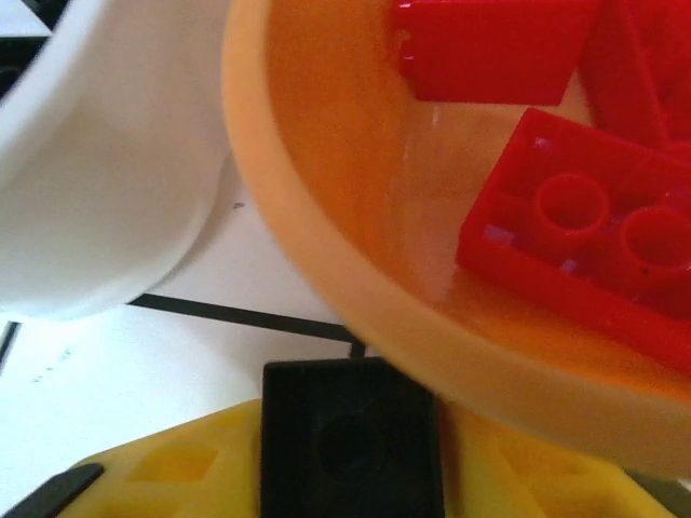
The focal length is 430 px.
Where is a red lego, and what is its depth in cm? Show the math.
Position in the image: (577, 226)
Edges: (568, 317), (648, 149)
Apparent size = sqrt((648 - 568)^2 + (317 - 149)^2) = 186 px
True size: about 3.6 cm
Depth = focal length * true size / apparent size = 430 * 3.6 / 186 = 8.3 cm
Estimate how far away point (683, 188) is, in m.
0.08
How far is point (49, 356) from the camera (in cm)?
11.7
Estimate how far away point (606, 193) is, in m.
0.08
